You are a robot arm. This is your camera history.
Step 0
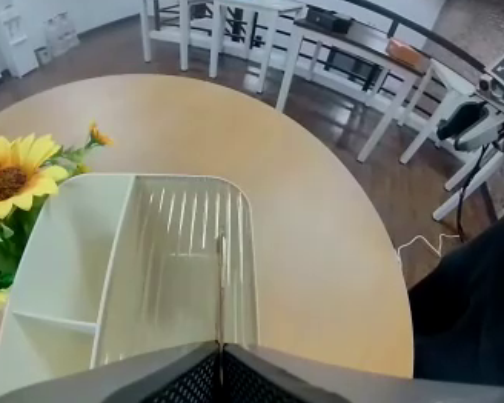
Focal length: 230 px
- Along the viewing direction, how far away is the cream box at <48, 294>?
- about 12 cm
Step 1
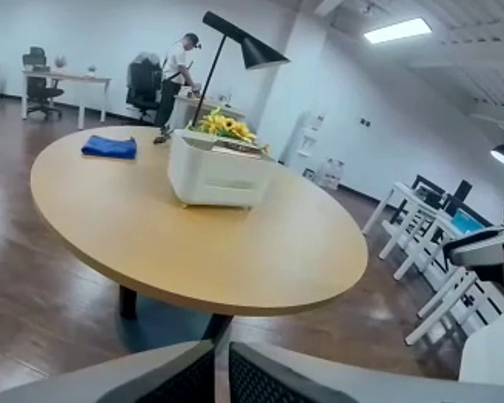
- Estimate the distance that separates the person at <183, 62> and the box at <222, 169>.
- about 314 cm
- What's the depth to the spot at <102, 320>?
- about 81 cm
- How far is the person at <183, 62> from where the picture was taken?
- about 283 cm
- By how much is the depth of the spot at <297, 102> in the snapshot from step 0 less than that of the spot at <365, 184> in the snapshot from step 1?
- 243 cm
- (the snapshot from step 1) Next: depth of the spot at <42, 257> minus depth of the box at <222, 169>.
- about 49 cm
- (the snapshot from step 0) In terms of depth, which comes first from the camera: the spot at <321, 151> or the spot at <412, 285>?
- the spot at <321, 151>
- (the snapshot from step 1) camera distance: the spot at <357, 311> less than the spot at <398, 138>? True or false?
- true
